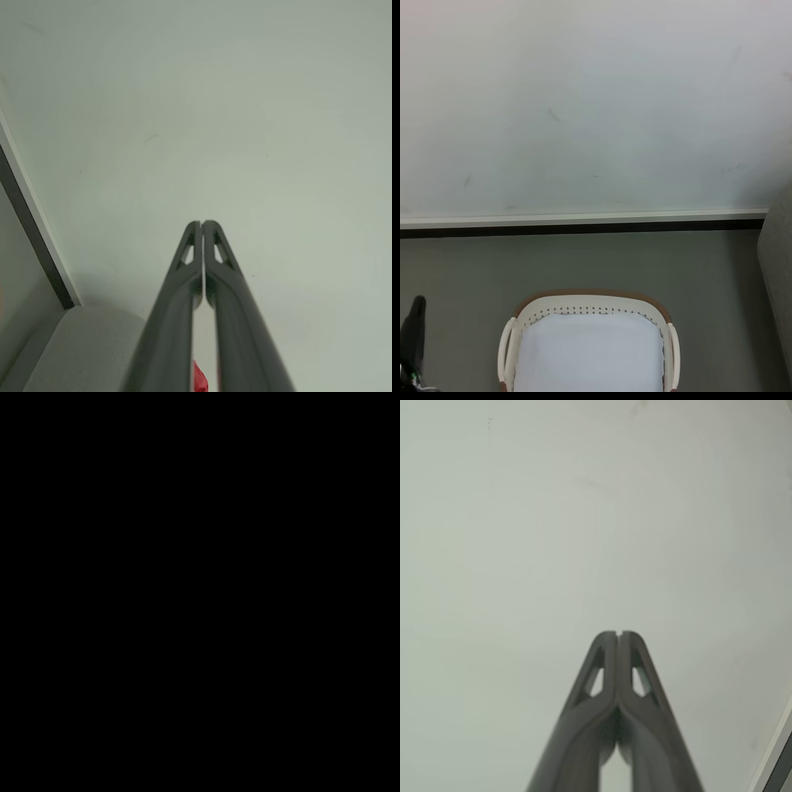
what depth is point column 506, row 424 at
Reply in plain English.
The z-distance from the camera to point column 506, row 424 is 50.9 cm.
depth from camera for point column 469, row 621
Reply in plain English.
The distance between the lens and point column 469, row 621 is 61.9 cm.
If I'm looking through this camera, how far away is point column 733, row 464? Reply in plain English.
The image puts point column 733, row 464 at a depth of 52.6 cm.
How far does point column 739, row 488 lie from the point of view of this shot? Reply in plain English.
From the viewpoint of this photo, point column 739, row 488 is 53.8 cm away.
